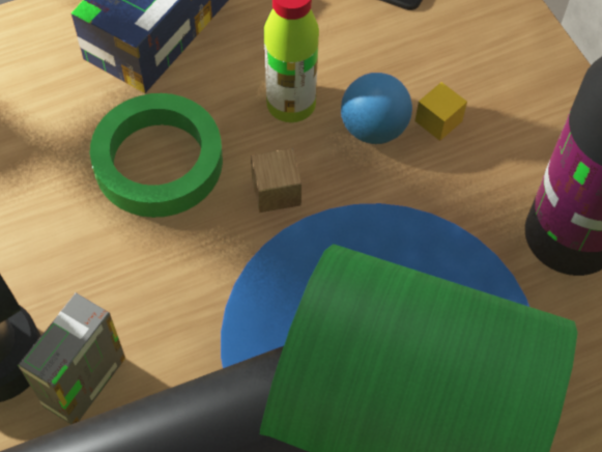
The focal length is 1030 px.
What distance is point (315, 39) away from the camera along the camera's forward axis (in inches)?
32.04

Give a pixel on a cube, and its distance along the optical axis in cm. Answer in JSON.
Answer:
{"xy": [440, 111], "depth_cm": 86.4}

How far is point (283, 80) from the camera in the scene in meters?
0.842

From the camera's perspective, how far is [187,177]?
83.5 cm

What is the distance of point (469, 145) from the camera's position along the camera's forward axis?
2.895 ft

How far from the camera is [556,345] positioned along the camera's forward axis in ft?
1.013

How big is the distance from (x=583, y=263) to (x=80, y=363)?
0.389 meters

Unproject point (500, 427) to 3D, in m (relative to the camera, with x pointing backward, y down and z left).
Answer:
(-0.296, 0.058, -0.057)

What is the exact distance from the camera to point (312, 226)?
820mm

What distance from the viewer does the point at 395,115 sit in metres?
0.839

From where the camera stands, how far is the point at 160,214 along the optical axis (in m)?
0.839

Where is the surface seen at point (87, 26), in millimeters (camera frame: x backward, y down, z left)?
(-870, -169, 181)

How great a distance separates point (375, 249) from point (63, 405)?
0.887ft

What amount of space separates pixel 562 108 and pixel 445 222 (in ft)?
0.561

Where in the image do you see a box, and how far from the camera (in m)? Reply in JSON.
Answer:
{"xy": [74, 359], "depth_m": 0.693}

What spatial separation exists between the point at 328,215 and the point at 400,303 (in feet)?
1.678
